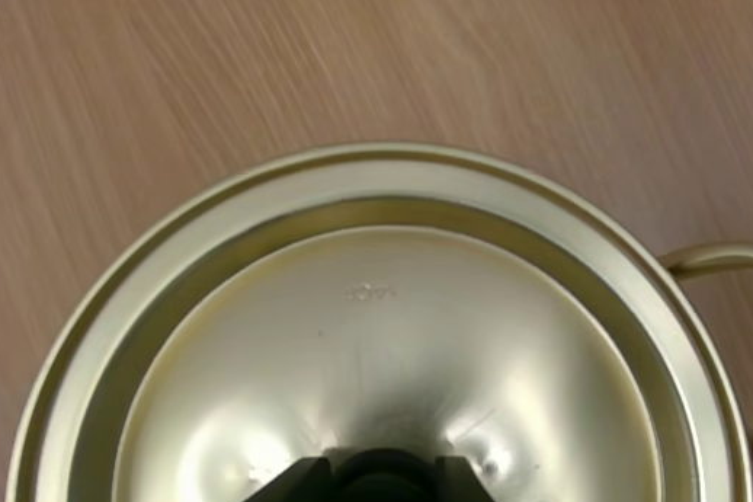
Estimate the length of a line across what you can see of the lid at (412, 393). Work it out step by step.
Physical span ≈ 17.1 cm
Edges: (51, 359), (739, 424)
Apparent span = sqrt((739 - 51)^2 + (424 - 359)^2) = 691 px
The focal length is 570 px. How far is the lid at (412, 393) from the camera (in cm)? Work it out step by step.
Depth = focal length * physical span / apparent span = 570 * 17.1 / 691 = 14.1 cm
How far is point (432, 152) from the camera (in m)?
0.141
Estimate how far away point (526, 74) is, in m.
0.217
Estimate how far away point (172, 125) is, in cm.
20.4
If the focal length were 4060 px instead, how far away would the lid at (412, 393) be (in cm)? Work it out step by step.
Depth = focal length * physical span / apparent span = 4060 * 17.1 / 691 = 100.5 cm
